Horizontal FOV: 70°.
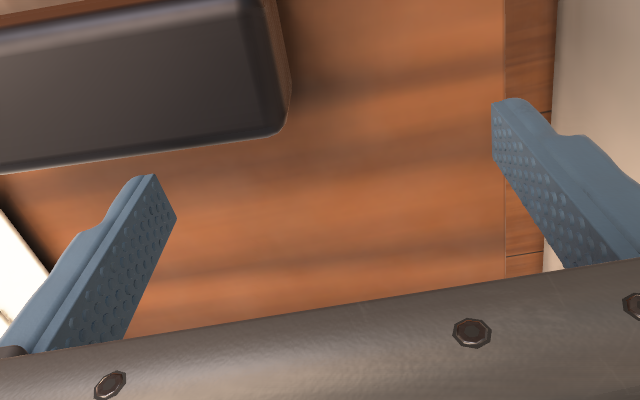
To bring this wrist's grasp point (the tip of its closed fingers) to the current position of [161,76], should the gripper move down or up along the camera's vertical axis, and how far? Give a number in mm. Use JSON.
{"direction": "up", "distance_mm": 27}

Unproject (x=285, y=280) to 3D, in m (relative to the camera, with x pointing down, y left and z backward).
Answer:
(0.045, 0.019, -0.253)

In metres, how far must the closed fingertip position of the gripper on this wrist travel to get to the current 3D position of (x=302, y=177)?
0.064

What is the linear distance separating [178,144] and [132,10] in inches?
1.73

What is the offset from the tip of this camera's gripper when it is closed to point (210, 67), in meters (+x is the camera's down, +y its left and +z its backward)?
(-0.030, 0.035, 0.011)

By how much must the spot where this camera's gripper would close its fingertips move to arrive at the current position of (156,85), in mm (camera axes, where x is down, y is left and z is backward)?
(-25, 53, 7)

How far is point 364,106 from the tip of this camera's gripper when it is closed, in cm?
5.5

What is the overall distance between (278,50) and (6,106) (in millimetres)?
92

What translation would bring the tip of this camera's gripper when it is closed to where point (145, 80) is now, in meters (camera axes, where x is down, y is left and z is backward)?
(-0.026, 0.056, 0.008)

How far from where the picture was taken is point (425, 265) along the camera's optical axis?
0.246 metres

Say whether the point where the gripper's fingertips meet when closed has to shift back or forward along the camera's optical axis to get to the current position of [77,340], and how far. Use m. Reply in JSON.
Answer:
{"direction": "back", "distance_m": 0.050}

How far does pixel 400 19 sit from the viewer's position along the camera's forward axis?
176 mm

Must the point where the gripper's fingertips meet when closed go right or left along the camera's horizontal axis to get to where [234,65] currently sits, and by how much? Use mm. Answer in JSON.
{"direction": "left", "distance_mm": 27}

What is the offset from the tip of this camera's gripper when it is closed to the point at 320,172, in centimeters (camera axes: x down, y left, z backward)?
(-0.1, 0.0, -6.2)

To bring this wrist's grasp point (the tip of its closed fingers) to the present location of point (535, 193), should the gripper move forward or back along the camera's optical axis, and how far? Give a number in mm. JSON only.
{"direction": "back", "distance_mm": 39}

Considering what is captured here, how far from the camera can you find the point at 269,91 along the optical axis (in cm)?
14.7

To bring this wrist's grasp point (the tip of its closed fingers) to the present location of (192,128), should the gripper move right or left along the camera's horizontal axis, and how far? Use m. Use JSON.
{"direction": "left", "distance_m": 0.044}

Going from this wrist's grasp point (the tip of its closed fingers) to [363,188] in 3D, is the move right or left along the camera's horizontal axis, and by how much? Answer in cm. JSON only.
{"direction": "right", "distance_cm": 2.1}

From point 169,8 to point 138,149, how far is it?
5.0 cm

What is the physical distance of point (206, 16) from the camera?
0.438 ft
